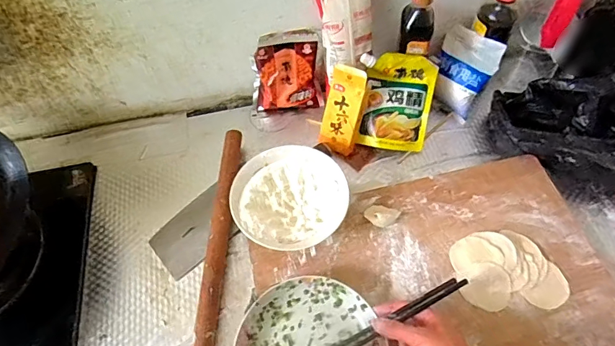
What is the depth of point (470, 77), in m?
0.744
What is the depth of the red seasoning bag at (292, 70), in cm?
77.1
